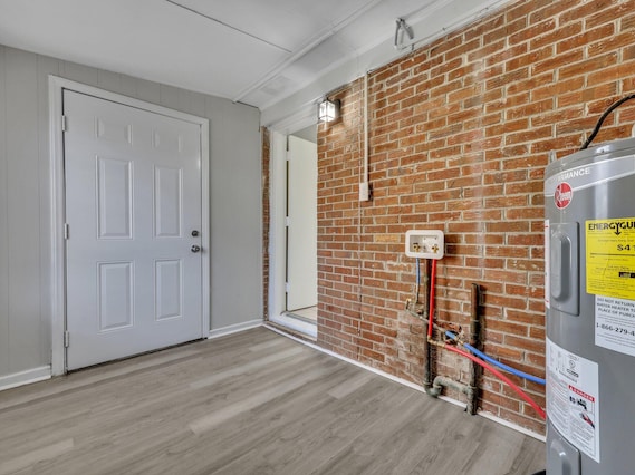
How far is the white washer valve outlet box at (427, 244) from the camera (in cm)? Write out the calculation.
Endpoints: (404, 244), (444, 244)
True span ~ 24.6 cm
Span in the image = 444 - 404 = 40 px
Focal length ~ 300 px
Distance from the camera = focal length * true span / span in the image = 300 * 24.6 / 40 = 184.5 cm
